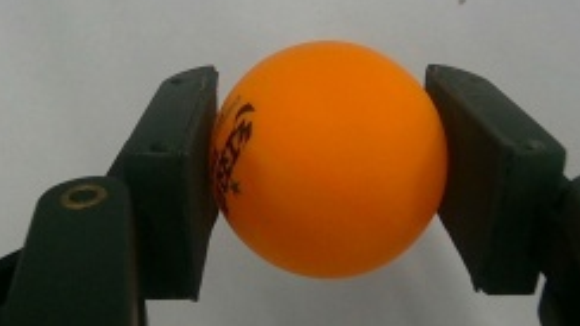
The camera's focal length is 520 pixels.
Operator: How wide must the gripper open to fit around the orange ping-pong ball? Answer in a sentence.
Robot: From the image, the width of the orange ping-pong ball is estimated at 41 mm.
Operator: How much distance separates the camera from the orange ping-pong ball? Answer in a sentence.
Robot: Measured from the camera, the orange ping-pong ball is 82 mm away.
